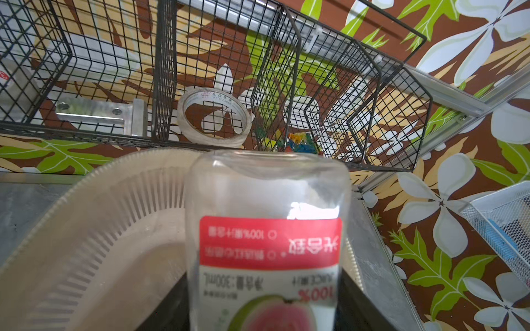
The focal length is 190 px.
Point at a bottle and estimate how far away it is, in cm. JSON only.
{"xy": [240, 228], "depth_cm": 6.2}
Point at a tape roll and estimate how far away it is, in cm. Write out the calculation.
Pixel: (201, 94)
Edges: (177, 112), (251, 121)
Apparent size = √((251 − 177)² + (121 − 112)²) = 75 px
Real size ≈ 9.3 cm
Distance = focal length × real size ÷ apparent size = 190 × 9.3 ÷ 75 = 23.6 cm
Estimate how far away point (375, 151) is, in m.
0.566
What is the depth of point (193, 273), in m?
0.067
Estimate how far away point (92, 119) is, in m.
0.181
